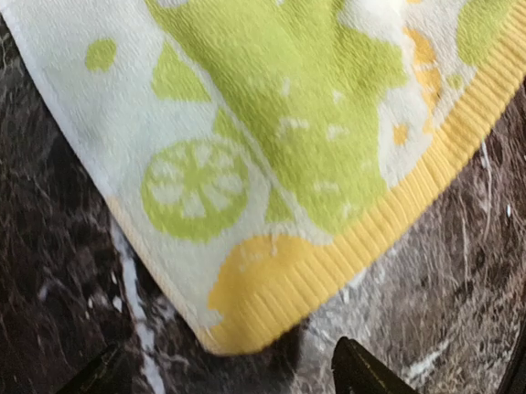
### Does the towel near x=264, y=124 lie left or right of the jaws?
Right.

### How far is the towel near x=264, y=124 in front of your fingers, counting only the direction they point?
About 4.2 cm.

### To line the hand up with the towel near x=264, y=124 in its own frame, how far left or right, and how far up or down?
1.1 cm right, 6.6 cm up.

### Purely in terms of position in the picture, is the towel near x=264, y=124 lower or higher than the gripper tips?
Higher.

